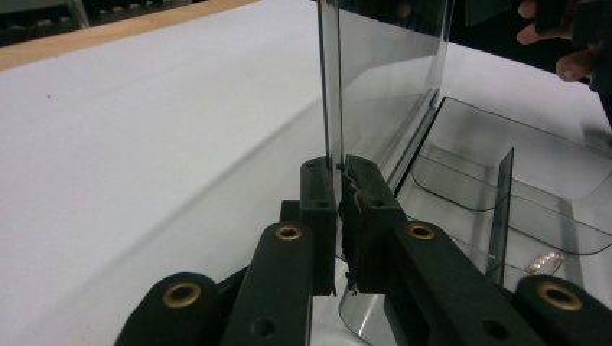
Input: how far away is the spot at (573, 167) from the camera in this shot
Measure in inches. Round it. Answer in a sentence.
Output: It's roughly 9 inches from the lens.
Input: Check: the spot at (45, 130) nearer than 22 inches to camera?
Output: Yes.
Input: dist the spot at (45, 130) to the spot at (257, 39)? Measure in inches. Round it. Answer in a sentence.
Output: My estimate is 10 inches.
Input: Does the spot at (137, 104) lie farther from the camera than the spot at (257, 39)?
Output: No.
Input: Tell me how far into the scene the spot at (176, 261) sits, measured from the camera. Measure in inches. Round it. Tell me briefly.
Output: Close to 6 inches.
